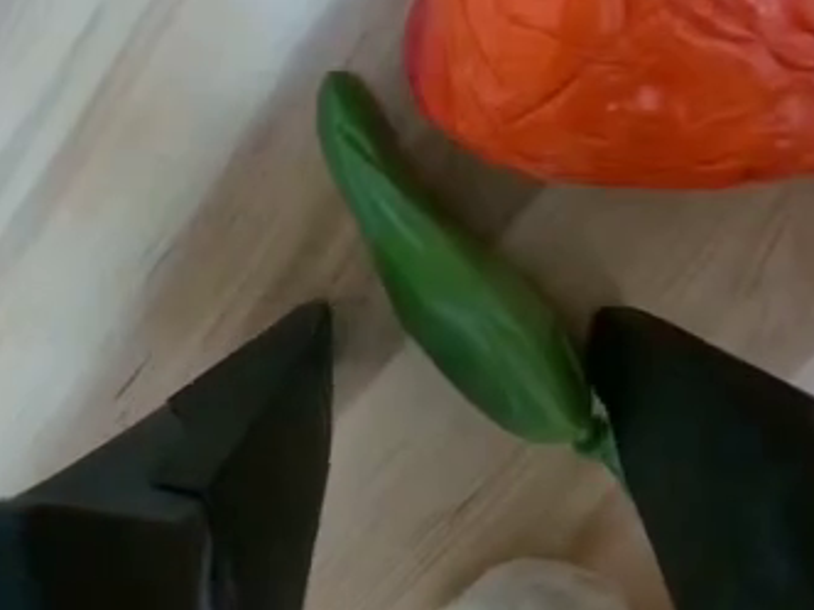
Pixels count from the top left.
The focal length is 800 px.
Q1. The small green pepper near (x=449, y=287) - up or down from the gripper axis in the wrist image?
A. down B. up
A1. B.

